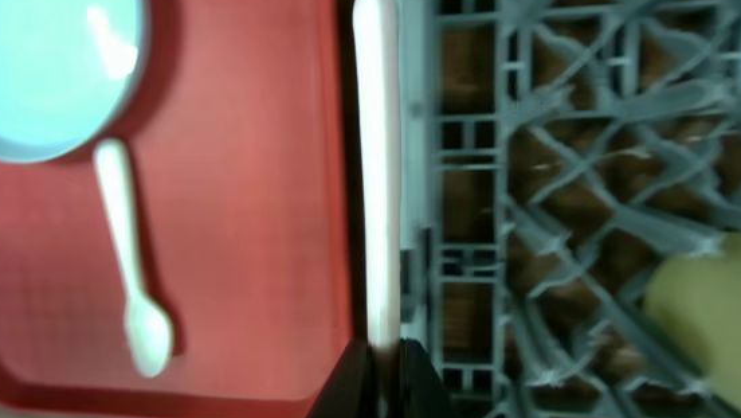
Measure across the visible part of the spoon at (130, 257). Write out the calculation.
Physical size ≈ 16.0 cm
Endpoints: (102, 142), (160, 373)
Size in pixels = √((160 - 102)² + (373 - 142)²) = 238 px
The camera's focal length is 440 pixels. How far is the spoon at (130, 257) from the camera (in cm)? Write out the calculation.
Depth = focal length × physical size / size in pixels = 440 × 16.0 / 238 = 29.6 cm
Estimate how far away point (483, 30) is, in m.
0.237
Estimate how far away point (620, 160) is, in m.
0.237
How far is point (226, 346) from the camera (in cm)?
29.2
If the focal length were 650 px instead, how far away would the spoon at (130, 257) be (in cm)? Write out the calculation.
Depth = focal length × physical size / size in pixels = 650 × 16.0 / 238 = 43.7 cm
